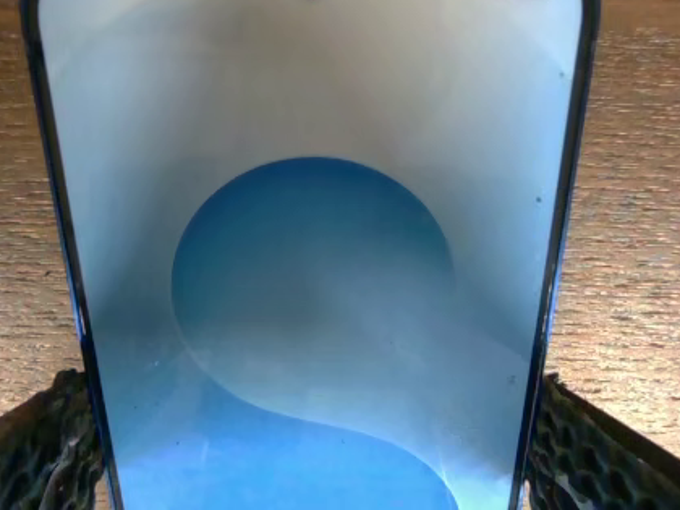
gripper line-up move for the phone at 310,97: 1 millimetre left, 56 millimetres up
